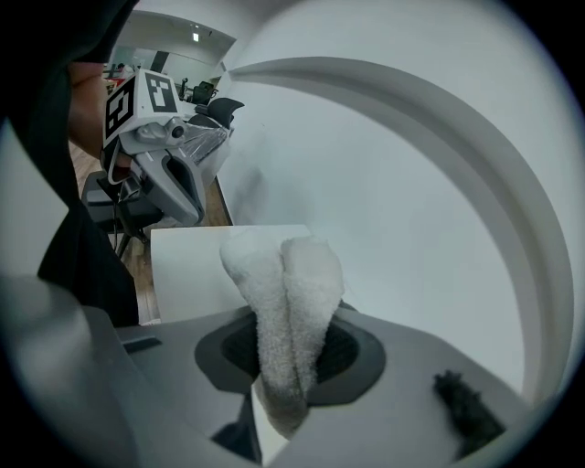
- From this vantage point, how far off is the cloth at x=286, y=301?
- 7.2 cm
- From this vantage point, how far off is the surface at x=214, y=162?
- 63.6 cm
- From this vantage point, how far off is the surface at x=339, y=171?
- 53.7 cm
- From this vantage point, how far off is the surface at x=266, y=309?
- 6.9 cm
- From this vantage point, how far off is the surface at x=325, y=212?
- 59.7 cm
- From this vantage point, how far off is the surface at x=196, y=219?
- 15.2 cm
